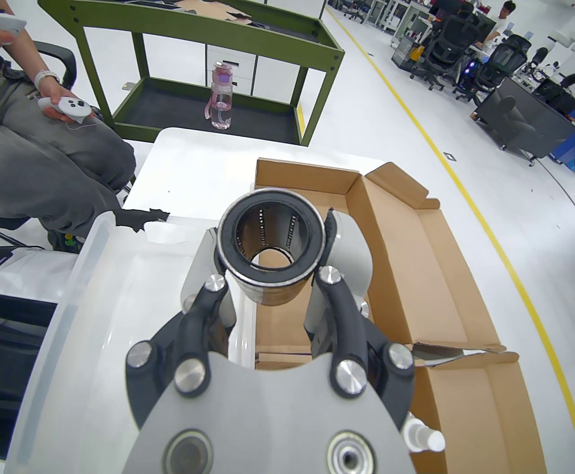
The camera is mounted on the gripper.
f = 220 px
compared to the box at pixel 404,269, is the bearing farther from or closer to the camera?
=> closer
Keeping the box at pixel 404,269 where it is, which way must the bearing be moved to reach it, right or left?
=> right
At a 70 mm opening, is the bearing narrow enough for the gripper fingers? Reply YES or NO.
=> YES
